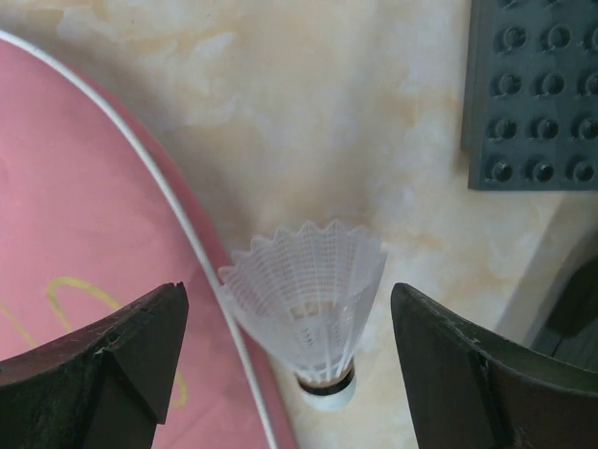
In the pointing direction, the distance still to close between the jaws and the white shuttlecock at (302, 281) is 1.3 centimeters.
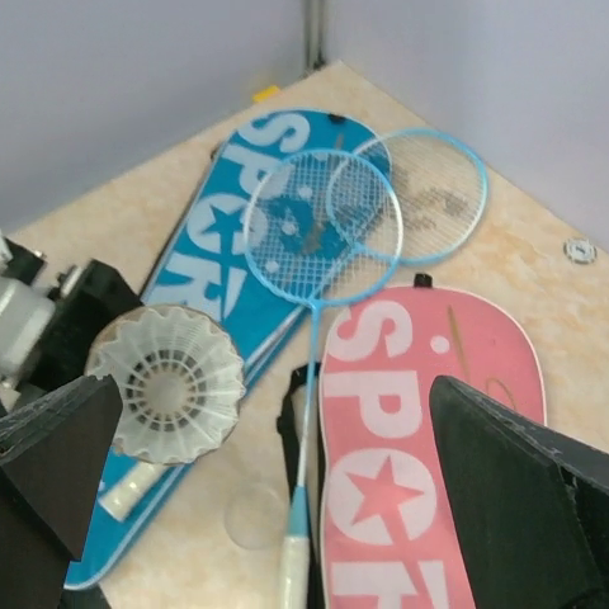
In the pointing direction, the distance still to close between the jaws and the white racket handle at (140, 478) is 14.1 centimeters.
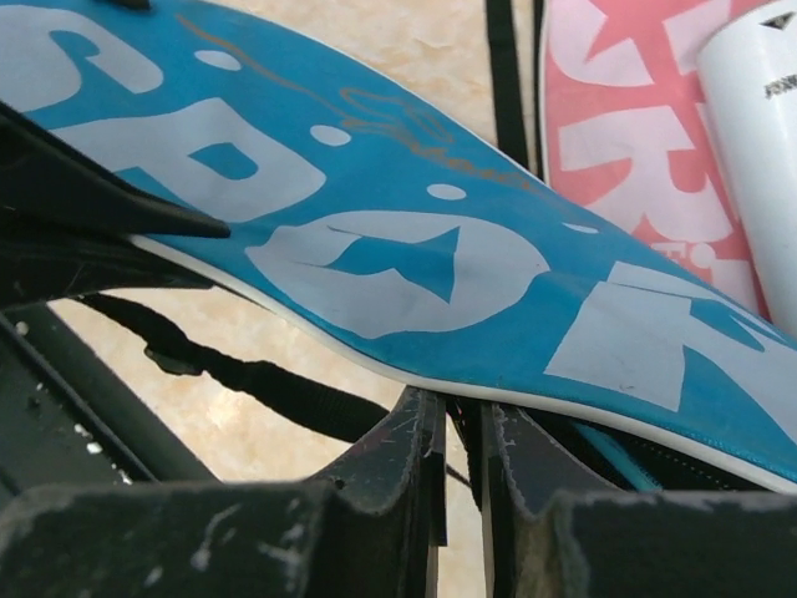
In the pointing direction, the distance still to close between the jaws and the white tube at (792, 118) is 13.3 centimeters.
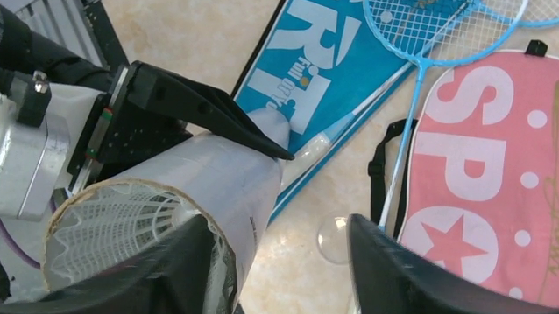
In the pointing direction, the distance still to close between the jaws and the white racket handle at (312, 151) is 24.4 centimeters.
